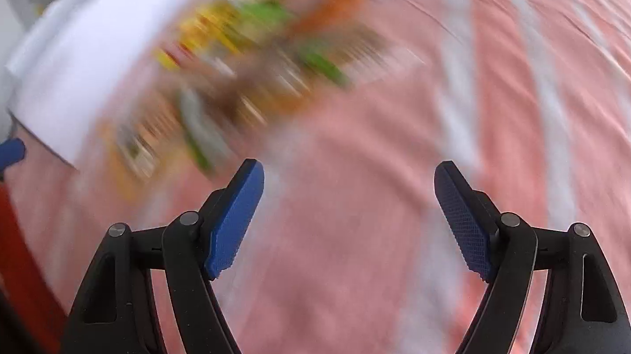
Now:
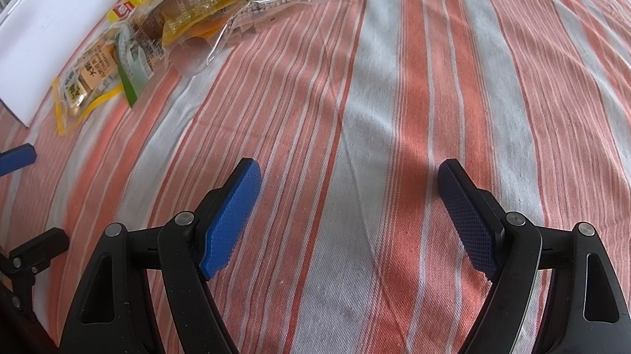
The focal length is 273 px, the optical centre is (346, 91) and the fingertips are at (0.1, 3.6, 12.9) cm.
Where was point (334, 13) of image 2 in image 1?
[416, 88]
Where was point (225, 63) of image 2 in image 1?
[307, 141]
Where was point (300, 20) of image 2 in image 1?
[382, 95]
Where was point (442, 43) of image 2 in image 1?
[513, 123]
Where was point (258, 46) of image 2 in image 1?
[340, 122]
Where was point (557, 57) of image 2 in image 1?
[605, 128]
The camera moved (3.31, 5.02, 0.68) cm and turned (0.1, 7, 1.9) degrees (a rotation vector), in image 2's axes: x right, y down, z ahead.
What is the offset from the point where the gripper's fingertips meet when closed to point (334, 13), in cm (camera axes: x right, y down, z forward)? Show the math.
In image 1: (416, 88)
Lens distortion: small
With the camera's turn undone = (416, 88) rotated by (-0.1, -7, -1.9) degrees = (381, 87)
Shift in y = 87 − 13 = 74 px
Pixels from centre = 87 − 91 = -4 px
Depth = (focal length × move down − pixels from centre × move ahead) ÷ shift = (273 × 5.02 − (-4) × 0.68) ÷ 74 = (1370.46 − (-2.72)) ÷ 74 = 1373.18 ÷ 74 = 18.6 cm
Right of the camera = (x − centre x) × depth ÷ focal length = (334 − 346) × 18.6 ÷ 273 = -0.8 cm
Down from the camera = (y − centre y) × depth ÷ focal length = (13 − 91) × 18.6 ÷ 273 = -5.3 cm
From the fingertips = (right, down, depth) − fingertips = (-0.8, -5.3, 18.6) − (0.1, 3.6, 12.9) = (-0.9, -8.9, 5.7) cm
Between the fingers? no
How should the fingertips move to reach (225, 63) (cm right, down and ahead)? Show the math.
In image 1: (307, 141)
Lens distortion: small
With the camera's turn undone = (307, 141) rotated by (-0.1, -7, -1.9) degrees = (274, 145)
Shift in y = 145 − 63 = 82 px
Pixels from centre = 145 − 91 = 54 px
Depth = (focal length × move down − pixels from centre × move ahead) ÷ shift = (273 × 5.02 − 54 × 0.68) ÷ 82 = (1370.46 − 36.72) ÷ 82 = 1333.74 ÷ 82 = 16.3 cm
Right of the camera ≈ -7.8 cm
Down from the camera ≈ -1.8 cm
From the fingertips = (right, down, depth) − fingertips = (-7.8, -1.8, 16.3) − (0.1, 3.6, 12.9) = (-7.9, -5.4, 3.4) cm
Between the fingers? no
